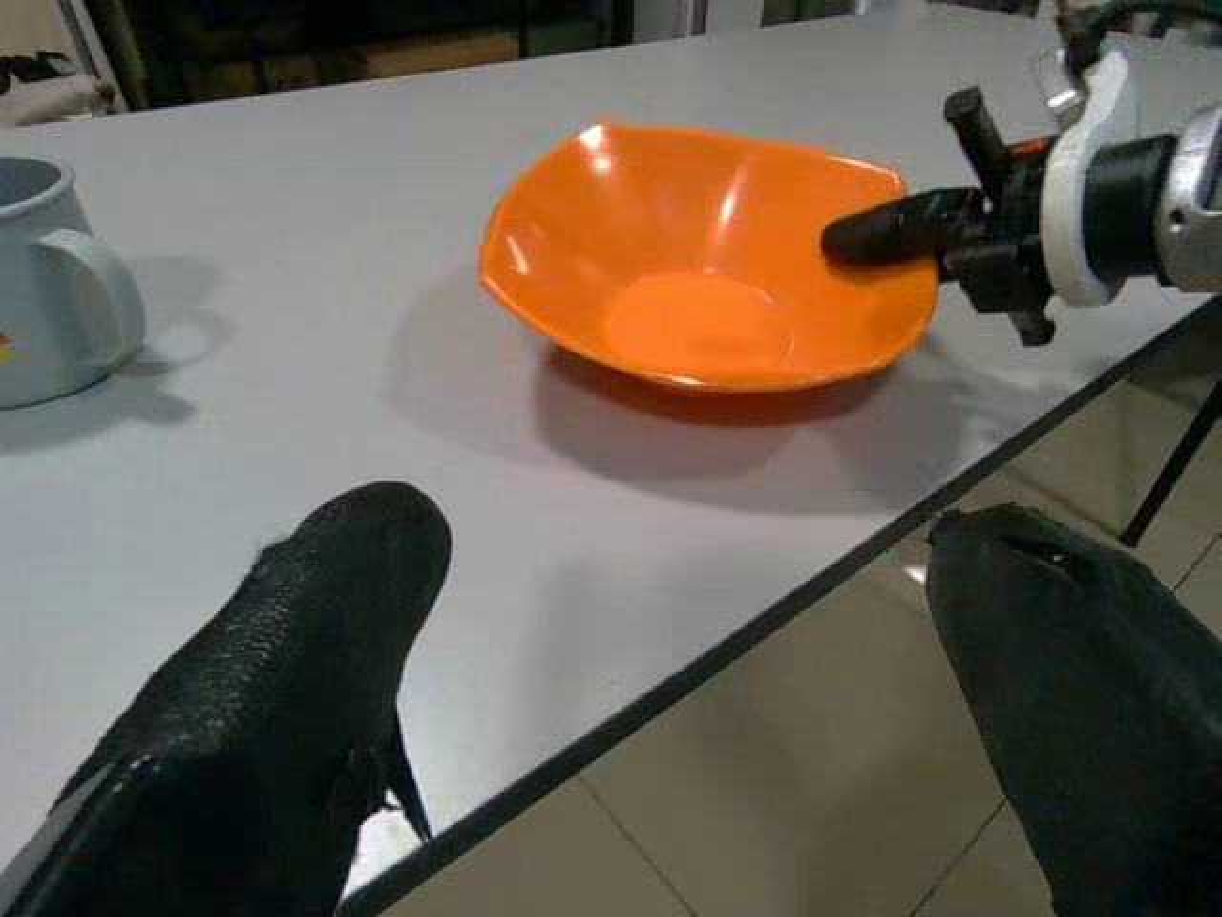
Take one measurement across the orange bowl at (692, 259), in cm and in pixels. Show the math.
Physical size: about 18.3 cm
Opposite edges: (488, 230), (934, 294)
Size in the image = sqrt((934 - 488)^2 + (294 - 230)^2) = 451 px
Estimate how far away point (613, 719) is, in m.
0.221
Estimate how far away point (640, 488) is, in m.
0.293
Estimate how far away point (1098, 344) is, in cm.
38.6
